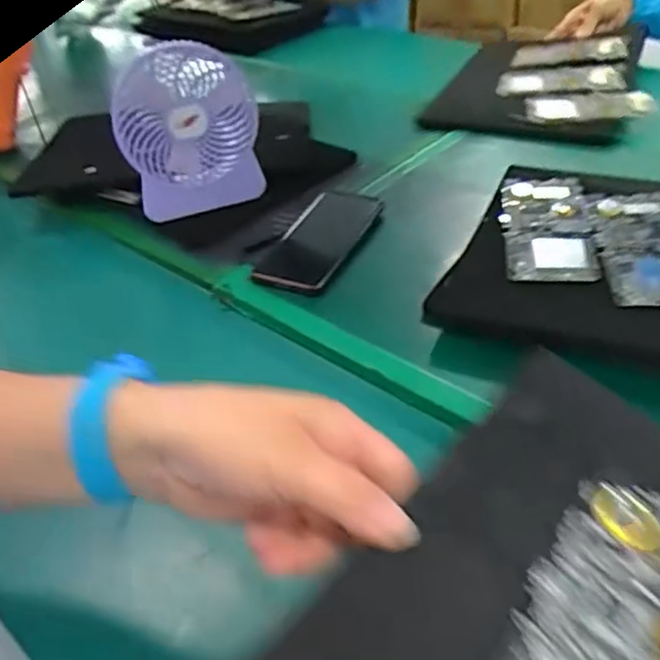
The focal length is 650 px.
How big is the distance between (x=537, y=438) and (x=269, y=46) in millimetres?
885

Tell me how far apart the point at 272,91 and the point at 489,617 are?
36.74 inches

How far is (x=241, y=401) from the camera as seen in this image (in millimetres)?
283

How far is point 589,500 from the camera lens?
0.968 ft

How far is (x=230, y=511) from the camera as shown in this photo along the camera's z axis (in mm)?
283

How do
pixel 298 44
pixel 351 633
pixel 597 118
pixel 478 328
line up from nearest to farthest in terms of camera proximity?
pixel 351 633
pixel 478 328
pixel 597 118
pixel 298 44

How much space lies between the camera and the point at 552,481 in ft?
0.993

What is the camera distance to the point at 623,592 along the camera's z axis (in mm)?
268

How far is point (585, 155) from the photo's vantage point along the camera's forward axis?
0.766 meters

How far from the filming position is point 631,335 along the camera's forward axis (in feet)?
1.582

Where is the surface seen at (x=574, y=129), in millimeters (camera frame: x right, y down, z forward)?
(290, -238, 774)

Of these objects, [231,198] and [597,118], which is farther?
[597,118]

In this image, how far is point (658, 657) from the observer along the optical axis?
0.252 meters

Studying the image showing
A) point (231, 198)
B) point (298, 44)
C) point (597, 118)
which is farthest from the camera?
point (298, 44)

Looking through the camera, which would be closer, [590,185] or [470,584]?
[470,584]

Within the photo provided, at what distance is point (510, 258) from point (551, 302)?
0.054 meters

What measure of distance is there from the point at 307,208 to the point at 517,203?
20.8 cm

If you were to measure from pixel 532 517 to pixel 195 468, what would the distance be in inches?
5.90

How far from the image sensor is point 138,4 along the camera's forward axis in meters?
1.104

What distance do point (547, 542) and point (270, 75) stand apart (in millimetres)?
904

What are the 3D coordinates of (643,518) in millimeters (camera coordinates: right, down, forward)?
(139, 84, 289)

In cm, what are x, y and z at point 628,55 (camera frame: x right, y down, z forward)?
(39.3, -36.1, 85.6)

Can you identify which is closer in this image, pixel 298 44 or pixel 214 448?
pixel 214 448
